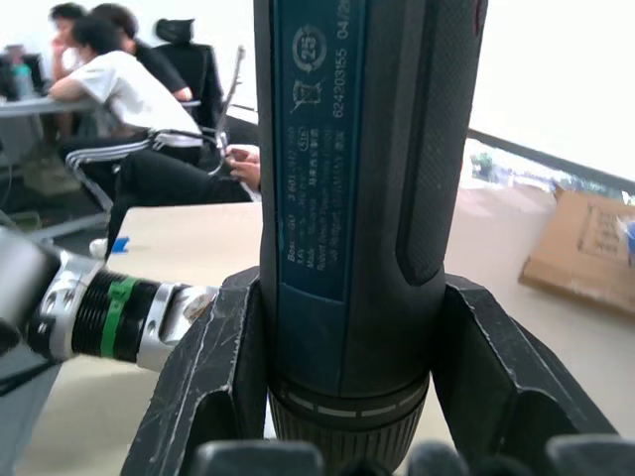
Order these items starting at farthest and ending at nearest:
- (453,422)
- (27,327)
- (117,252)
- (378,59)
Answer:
(117,252)
(27,327)
(453,422)
(378,59)

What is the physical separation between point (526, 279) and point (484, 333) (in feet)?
1.543

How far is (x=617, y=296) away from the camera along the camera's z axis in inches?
16.86

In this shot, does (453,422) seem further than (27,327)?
No

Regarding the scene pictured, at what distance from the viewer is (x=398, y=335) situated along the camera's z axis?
0.229 ft

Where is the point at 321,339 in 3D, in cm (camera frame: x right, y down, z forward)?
(0.1, 1.9, 6.9)

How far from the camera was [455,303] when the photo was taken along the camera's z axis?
75 millimetres

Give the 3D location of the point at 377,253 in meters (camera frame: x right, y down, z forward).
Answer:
(0.010, 0.003, 0.062)

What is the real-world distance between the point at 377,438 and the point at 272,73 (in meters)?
0.071

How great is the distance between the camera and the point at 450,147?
61 millimetres

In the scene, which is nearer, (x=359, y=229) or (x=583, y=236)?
(x=359, y=229)

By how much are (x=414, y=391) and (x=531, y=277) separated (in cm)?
45.6

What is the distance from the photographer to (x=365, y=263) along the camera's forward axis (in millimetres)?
63

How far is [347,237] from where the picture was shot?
0.202 ft

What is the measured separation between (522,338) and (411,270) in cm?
2.1

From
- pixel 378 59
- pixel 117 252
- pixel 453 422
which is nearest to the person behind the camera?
pixel 378 59

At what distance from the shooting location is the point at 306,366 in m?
0.073

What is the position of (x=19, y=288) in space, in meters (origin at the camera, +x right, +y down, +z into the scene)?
(-0.177, 0.032, 0.228)

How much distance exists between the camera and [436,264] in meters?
0.068

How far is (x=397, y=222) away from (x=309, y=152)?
1.8cm

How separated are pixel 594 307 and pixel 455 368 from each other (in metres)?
0.481

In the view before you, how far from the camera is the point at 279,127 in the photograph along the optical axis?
6.1 cm

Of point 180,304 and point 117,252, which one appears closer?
point 180,304
